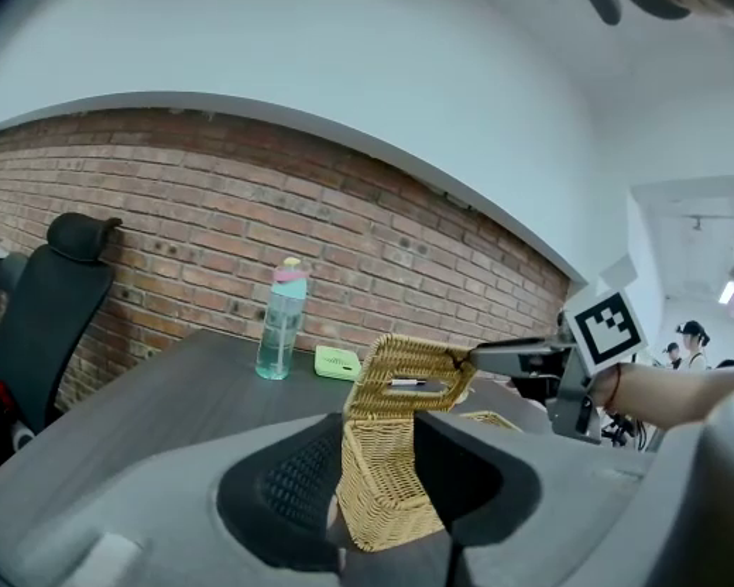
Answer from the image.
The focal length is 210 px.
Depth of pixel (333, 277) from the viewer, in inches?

Roughly 26.8 inches.

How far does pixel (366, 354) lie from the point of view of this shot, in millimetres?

It's roughly 726 millimetres from the lens.

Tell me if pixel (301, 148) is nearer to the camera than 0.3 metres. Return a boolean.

false

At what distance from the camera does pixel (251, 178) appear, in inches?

Its depth is about 23.3 inches.

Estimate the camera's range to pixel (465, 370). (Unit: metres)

I'd estimate 0.252 metres.

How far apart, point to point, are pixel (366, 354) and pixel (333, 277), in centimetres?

About 29.0 centimetres, straight-line.

